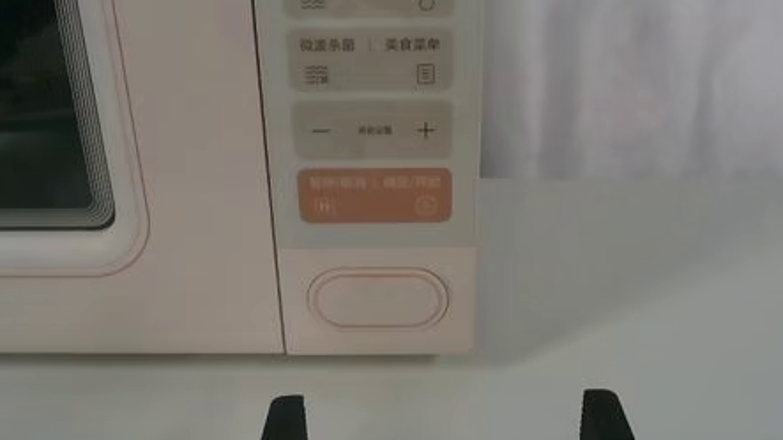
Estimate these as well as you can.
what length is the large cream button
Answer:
57mm.
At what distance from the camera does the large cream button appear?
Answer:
285mm.
